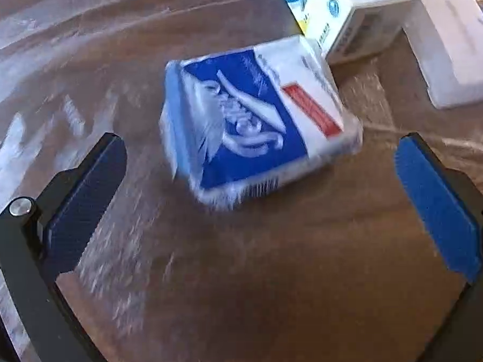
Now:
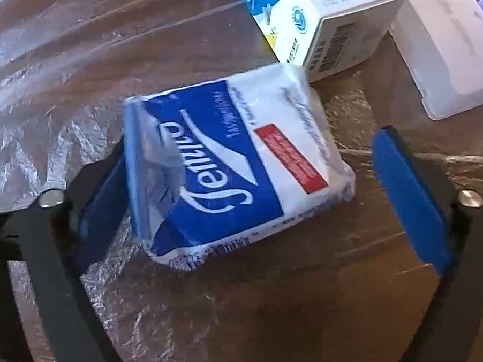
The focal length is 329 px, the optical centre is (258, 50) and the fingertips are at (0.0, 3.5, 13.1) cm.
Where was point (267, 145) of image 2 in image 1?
[293, 99]
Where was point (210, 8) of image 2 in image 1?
out of view
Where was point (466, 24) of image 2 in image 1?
[470, 28]
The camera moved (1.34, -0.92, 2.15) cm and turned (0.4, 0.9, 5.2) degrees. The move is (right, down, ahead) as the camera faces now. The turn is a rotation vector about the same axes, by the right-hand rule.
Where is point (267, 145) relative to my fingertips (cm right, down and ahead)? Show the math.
Match in image 1: (293, 99)
Lens distortion: small
Without the rotation = (293, 99) rotated by (-0.4, -0.9, -5.2) degrees = (292, 98)
Disparity in y = 98 - 145 = -47 px
Pixels from centre = 98 - 50 = 48 px
Depth = (focal length × move down - pixels from centre × move ahead) / disparity = (329 × (-0.92) - 48 × 2.15) / (-47) = (-302.68 - 103.2) / (-47) = -405.88 / (-47) = 8.6 cm
Right of the camera = (x - centre x) × depth / focal length = (267 - 258) × 8.6 / 329 = 0.2 cm
Down from the camera = (y - centre y) × depth / focal length = (145 - 50) × 8.6 / 329 = 2.5 cm
From the fingertips = (right, down, depth) - fingertips = (0.2, 2.5, 8.6) - (0.0, 3.5, 13.1) = (0.2, -1.0, -4.5) cm
Between the fingers? no
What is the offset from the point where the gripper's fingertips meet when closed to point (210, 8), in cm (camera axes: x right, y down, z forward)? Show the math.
Match in image 1: out of view, so can't triangulate
Depth by eye ≈ 15.7 cm
Right of the camera = (x - centre x) × depth / focal length = (210 - 258) × 15.7 / 329 = -2.3 cm
Down from the camera = (y - centre y) × depth / focal length = (8 - 50) × 15.7 / 329 = -2.0 cm
From the fingertips = (right, down, depth) - fingertips = (-2.3, -2.0, 15.7) - (0.0, 3.5, 13.1) = (-2.3, -5.5, 2.6) cm
Between the fingers? no
